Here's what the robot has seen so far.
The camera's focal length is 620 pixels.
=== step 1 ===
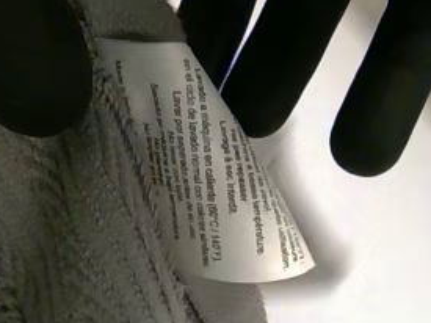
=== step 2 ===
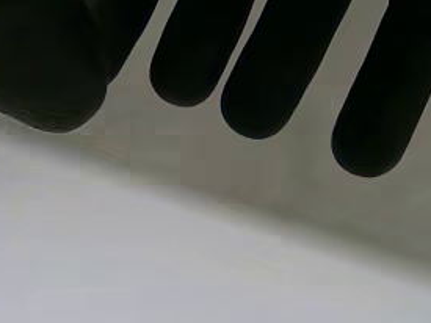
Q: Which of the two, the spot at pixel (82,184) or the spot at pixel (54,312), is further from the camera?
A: The spot at pixel (82,184).
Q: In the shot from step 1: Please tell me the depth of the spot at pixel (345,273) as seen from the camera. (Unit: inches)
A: 14 inches.
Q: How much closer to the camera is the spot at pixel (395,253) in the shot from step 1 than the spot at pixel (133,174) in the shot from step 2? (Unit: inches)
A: 11 inches.
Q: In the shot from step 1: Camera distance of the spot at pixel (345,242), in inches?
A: 15 inches.
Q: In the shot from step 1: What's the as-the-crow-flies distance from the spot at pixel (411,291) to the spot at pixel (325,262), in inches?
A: 3 inches.
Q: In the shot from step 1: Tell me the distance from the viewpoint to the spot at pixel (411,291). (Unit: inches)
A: 16 inches.
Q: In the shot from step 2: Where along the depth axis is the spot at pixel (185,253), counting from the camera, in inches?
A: 21 inches.
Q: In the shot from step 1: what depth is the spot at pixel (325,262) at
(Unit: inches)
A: 14 inches.
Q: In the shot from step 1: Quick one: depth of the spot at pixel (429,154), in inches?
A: 23 inches.
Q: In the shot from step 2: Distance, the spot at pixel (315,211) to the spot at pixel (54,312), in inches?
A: 12 inches.
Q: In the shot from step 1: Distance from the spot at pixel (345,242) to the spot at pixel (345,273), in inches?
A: 1 inch.
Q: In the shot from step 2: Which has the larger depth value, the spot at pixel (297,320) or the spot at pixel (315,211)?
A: The spot at pixel (315,211).
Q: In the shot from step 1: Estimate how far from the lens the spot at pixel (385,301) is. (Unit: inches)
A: 15 inches.
